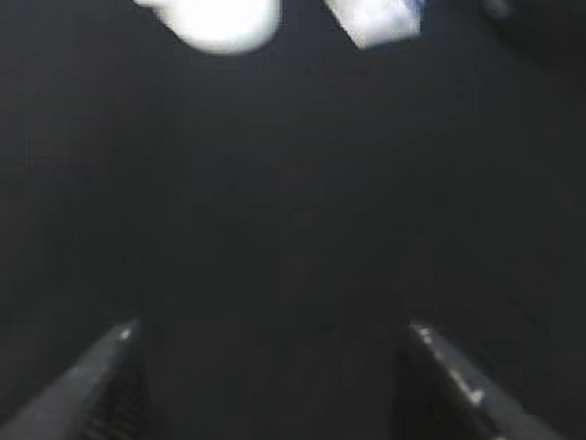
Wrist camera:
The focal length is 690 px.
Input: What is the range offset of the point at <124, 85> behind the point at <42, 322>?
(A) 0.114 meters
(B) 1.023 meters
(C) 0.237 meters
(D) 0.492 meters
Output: A
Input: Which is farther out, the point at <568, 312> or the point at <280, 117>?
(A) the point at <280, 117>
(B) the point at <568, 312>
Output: A
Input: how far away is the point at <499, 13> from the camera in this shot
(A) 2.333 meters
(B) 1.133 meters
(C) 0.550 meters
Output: C
